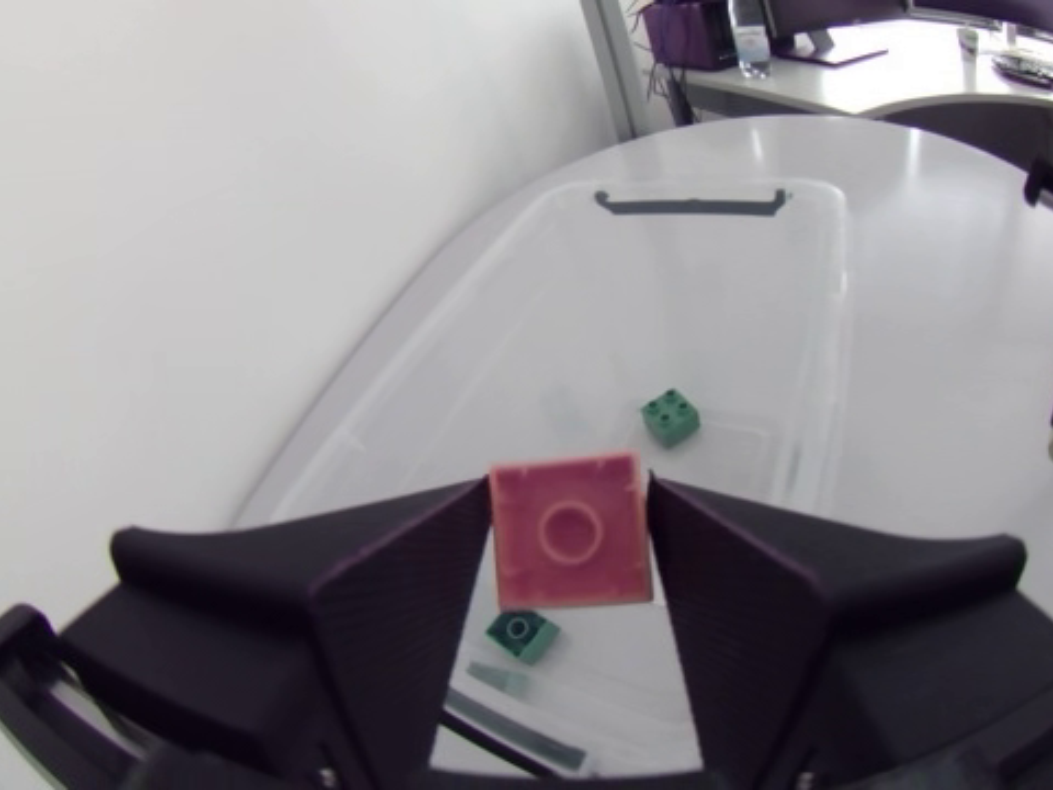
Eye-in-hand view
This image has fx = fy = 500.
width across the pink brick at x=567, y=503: 30 millimeters
